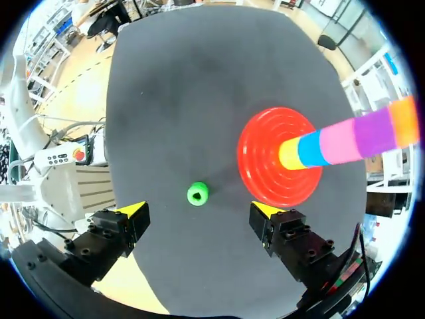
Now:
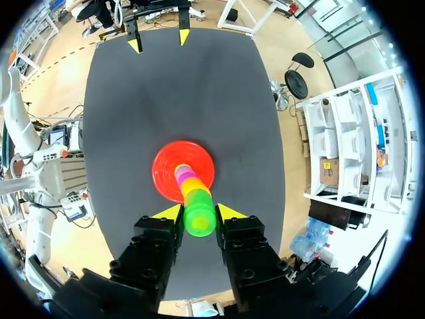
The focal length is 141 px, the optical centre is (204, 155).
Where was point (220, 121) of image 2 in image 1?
[305, 86]
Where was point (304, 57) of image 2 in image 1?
[326, 39]
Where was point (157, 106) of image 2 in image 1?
[225, 66]
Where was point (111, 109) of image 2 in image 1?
[151, 76]
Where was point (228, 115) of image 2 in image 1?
[310, 80]
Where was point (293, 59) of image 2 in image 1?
[318, 43]
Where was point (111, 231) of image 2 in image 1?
[155, 270]
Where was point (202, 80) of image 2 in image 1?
[268, 43]
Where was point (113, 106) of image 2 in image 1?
[153, 72]
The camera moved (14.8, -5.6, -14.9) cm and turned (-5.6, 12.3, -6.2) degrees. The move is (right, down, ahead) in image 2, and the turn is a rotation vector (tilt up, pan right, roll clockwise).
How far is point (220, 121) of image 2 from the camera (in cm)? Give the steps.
In image 1: (305, 86)
Lens distortion: too large to triangulate
Depth ≈ 40.6 cm
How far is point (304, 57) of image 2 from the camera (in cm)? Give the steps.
In image 1: (326, 39)
Lens distortion: too large to triangulate
Depth ≈ 75.8 cm
